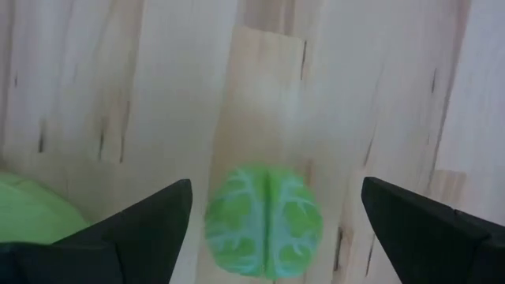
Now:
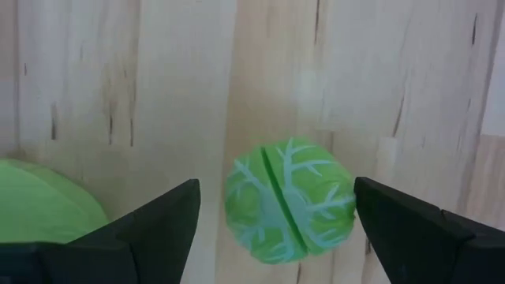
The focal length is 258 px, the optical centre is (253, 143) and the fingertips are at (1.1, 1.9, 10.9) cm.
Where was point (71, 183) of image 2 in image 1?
[55, 196]
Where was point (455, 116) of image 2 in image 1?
[415, 152]
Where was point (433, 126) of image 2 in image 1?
[397, 159]
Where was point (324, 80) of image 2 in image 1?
[307, 112]
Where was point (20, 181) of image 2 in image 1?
[8, 196]
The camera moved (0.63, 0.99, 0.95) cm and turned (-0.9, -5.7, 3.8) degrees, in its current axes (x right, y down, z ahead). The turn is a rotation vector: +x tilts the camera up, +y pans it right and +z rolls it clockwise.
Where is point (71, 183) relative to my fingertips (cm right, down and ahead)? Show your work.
Same point in image 1: (55, 196)
Lens distortion: small
Without the rotation = (55, 196) rotated by (0.9, 5.7, -3.8) degrees = (97, 200)
Shift in x = 97 - 71 = 26 px
Pixels from centre = 97 - 253 = -156 px
Depth = (focal length * move right - pixels from centre * move ahead) / shift = (258 * 0.63 - (-156) * 0.95) / 26 = (162.54 - (-148.2)) / 26 = 310.74 / 26 = 12.0 cm
Right of the camera = (x - centre x) * depth / focal length = (71 - 253) * 12.0 / 258 = -8.5 cm
Down from the camera = (y - centre y) * depth / focal length = (183 - 143) * 12.0 / 258 = 1.9 cm
From the fingertips = (right, down, depth) - fingertips = (-8.5, 1.9, 12.0) - (1.1, 1.9, 10.9) = (-9.6, 0.0, 1.1) cm
If I closed now, would that point be between the fingertips? no
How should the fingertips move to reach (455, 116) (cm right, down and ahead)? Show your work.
Same point in image 1: (415, 152)
Lens distortion: small
Without the rotation = (415, 152) rotated by (0.9, 5.7, -3.8) degrees = (453, 136)
Shift in y = 136 - 116 = 20 px
Pixels from centre = 136 - 143 = -7 px
Depth = (focal length * move down - pixels from centre * move ahead) / shift = (258 * 0.99 - (-7) * 0.95) / 20 = (255.42 - (-6.65)) / 20 = 262.07 / 20 = 13.1 cm
Right of the camera = (x - centre x) * depth / focal length = (455 - 253) * 13.1 / 258 = 10.3 cm
Down from the camera = (y - centre y) * depth / focal length = (116 - 143) * 13.1 / 258 = -1.4 cm
From the fingertips = (right, down, depth) - fingertips = (10.3, -1.4, 13.1) - (1.1, 1.9, 10.9) = (9.2, -3.3, 2.2) cm
If I closed now, would that point be between the fingertips? no
